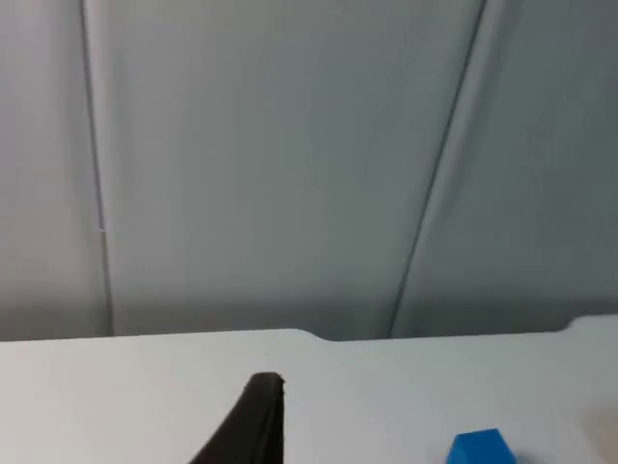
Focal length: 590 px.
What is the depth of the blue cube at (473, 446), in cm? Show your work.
Physical size: about 5.6 cm
Opposite edges: (452, 446), (507, 446)
Size in pixels = 507 - 452 = 55 px
Distance = focal length * physical size / size in pixels = 590 * 5.6 / 55 = 60.1 cm
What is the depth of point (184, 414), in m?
0.675
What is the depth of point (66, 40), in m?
0.591
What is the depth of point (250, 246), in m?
0.769
